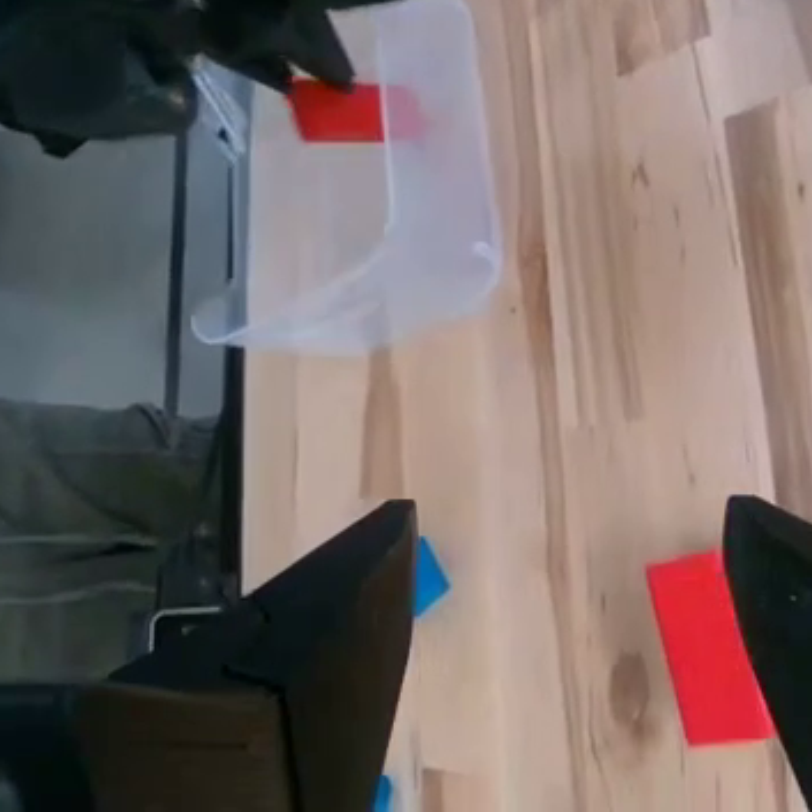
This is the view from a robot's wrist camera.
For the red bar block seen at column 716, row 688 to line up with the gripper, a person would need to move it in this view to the left.
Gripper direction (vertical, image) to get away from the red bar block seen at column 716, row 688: up.
